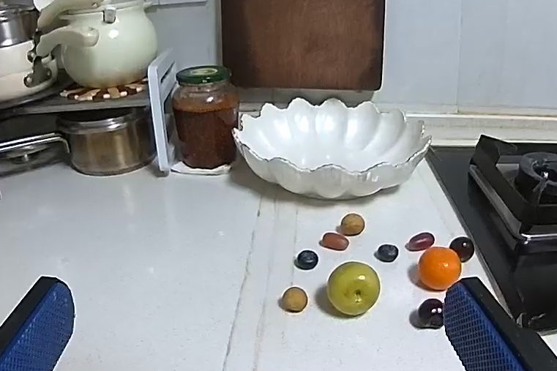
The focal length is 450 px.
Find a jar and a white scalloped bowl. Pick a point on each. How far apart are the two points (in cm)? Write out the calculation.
Jar: pixel (206, 126), depth ≈ 65.5 cm
White scalloped bowl: pixel (332, 145), depth ≈ 73.8 cm
Difference in the image plane ≈ 20.1 cm
Depth difference = 73.8 - 65.5 = 8.3 cm
Total distance = √(difference in the image plane² + depth difference²) = √(20.1² + 8.3²) = 21.7 cm
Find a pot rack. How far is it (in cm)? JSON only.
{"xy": [32, 105], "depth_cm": 62.9}
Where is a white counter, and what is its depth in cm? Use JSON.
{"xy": [132, 241], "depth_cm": 51.4}
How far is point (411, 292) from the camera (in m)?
0.409
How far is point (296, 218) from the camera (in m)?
0.555
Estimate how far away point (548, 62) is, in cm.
70.7
